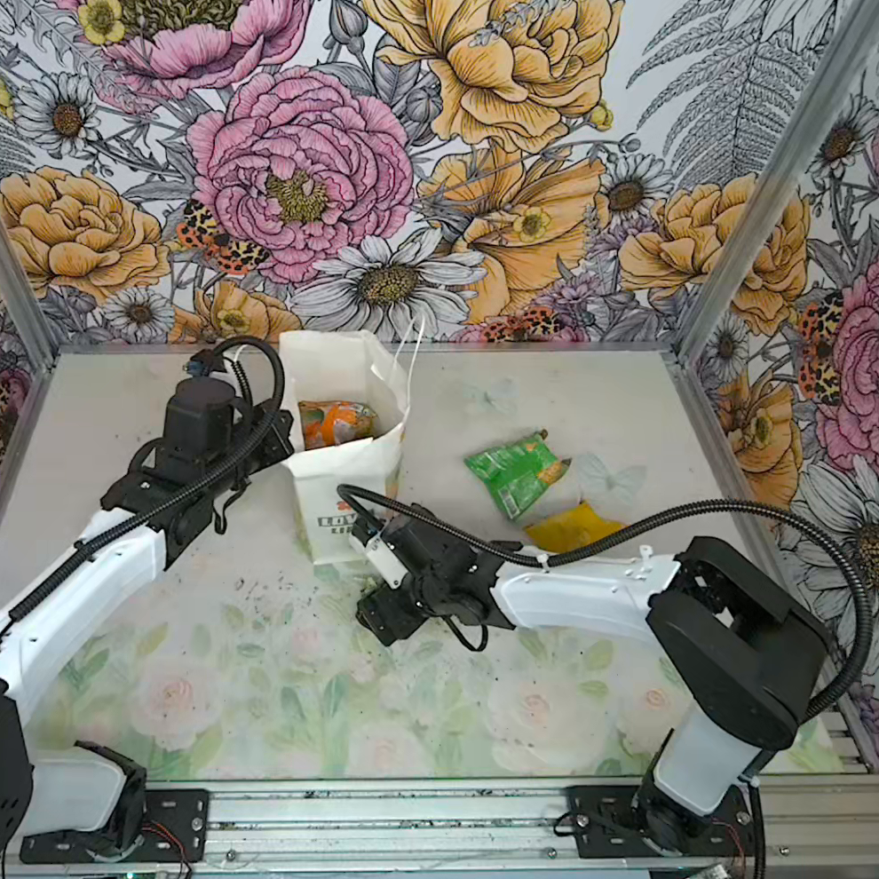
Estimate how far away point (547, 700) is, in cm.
84.7
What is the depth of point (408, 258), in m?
1.130
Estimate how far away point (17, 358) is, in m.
1.190
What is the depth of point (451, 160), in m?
0.996
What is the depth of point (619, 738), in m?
0.821
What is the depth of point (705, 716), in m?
0.507
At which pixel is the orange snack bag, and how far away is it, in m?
(322, 423), 0.962 m
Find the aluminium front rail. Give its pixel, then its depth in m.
(257, 827), 0.769 m
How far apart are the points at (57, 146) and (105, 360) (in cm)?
40.7
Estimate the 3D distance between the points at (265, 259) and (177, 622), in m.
0.589
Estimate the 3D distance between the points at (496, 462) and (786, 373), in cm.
45.5
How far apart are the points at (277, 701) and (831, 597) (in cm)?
76.4
